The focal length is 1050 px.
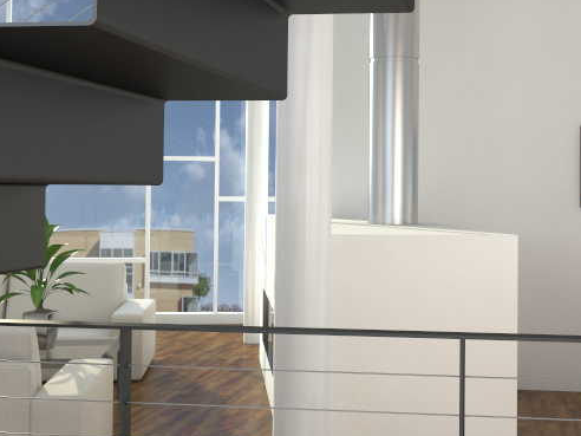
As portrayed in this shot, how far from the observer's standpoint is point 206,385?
17.6ft

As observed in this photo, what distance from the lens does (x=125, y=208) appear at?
779 centimetres

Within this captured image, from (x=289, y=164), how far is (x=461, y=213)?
270cm

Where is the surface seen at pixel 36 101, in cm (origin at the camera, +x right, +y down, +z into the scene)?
(-37, -17, 154)

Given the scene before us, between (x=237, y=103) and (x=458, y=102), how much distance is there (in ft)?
9.43

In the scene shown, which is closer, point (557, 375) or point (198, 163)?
point (557, 375)

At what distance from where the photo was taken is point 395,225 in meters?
4.41

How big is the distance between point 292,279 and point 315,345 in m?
0.18

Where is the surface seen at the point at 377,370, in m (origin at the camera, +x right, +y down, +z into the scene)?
(0.29, 0.50, 3.44)

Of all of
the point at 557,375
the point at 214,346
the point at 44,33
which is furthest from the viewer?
the point at 214,346

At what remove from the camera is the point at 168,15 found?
4.41ft

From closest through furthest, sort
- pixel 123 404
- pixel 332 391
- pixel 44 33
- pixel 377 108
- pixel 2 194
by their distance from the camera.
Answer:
pixel 44 33
pixel 2 194
pixel 123 404
pixel 332 391
pixel 377 108

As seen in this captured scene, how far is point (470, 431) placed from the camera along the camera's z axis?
3471mm

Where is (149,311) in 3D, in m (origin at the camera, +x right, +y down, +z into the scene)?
(-0.76, 0.50, 5.81)

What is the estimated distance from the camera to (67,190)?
777 cm

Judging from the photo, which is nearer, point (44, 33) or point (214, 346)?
point (44, 33)

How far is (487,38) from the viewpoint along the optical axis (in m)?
5.21

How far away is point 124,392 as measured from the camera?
2184 millimetres

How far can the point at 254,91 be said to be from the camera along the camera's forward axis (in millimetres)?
1849

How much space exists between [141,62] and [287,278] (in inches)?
52.8

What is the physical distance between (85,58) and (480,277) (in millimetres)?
2271

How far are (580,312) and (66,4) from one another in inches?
177
